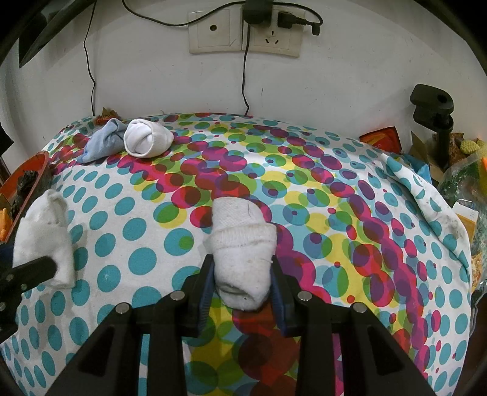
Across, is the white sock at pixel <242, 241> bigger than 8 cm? no
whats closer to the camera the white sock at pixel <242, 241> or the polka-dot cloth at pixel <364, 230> the white sock
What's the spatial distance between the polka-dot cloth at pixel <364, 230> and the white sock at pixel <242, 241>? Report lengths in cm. 12.2 cm
